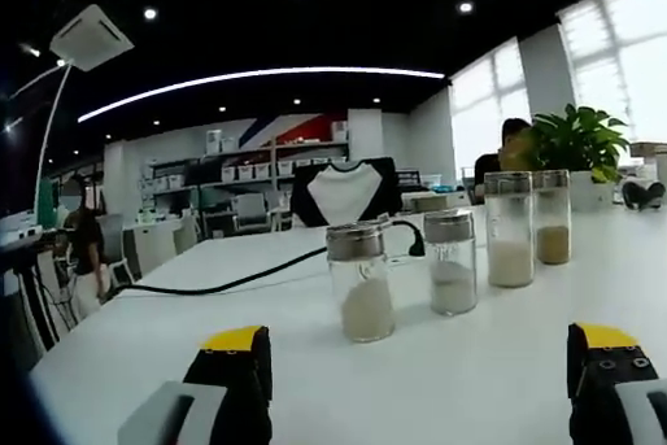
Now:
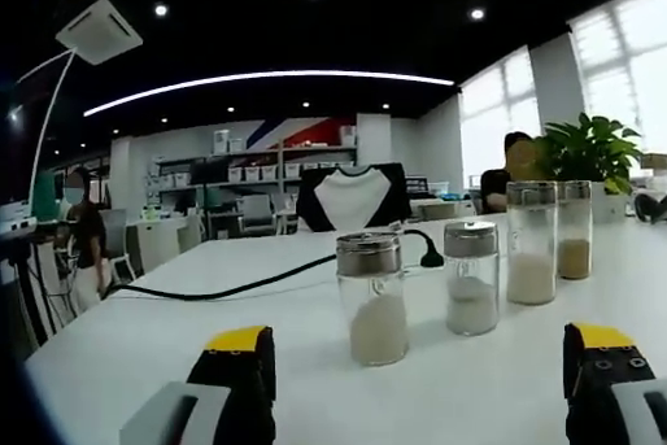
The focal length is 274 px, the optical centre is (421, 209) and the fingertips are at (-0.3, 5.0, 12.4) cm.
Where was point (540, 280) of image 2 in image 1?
[519, 265]
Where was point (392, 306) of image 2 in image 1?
[379, 290]
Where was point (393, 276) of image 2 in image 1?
[377, 259]
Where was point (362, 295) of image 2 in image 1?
[351, 279]
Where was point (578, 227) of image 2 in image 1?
[556, 215]
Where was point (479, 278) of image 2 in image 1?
[458, 262]
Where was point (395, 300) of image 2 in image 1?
[381, 284]
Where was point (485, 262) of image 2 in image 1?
[464, 247]
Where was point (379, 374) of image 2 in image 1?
[368, 350]
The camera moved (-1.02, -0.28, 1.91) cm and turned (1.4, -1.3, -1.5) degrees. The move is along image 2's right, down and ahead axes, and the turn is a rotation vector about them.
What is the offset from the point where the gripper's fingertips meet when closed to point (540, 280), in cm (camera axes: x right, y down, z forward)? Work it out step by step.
Match in image 1: (519, 265)
Lens distortion: too large to triangulate
Depth: about 24.0 cm
Right of the camera: about 11.5 cm
Down from the camera: about 6.9 cm
Offset = (right, down, depth) - fingertips = (11.5, 6.9, 24.0) - (-0.3, 5.0, 12.4) = (11.8, 1.9, 11.6) cm
Between the fingers? no
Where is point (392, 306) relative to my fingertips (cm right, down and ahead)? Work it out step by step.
Match in image 1: (379, 290)
Lens distortion: too large to triangulate
Depth: about 16.7 cm
Right of the camera: about -1.9 cm
Down from the camera: about 6.2 cm
Offset = (right, down, depth) - fingertips = (-1.9, 6.2, 16.7) - (-0.3, 5.0, 12.4) = (-1.6, 1.2, 4.3) cm
Between the fingers? no
